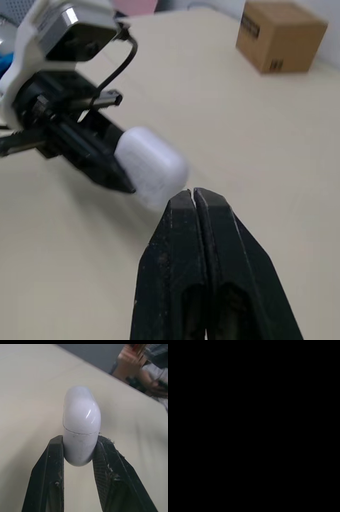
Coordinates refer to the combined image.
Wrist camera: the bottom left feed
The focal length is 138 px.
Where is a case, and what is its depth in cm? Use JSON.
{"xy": [81, 429], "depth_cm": 7.1}
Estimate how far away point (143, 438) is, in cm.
31.2
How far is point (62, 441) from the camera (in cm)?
8.1
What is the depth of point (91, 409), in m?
0.071
